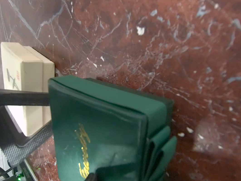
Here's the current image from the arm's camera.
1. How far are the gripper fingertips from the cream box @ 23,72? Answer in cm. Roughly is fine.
approximately 14 cm
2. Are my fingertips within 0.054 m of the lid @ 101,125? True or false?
true
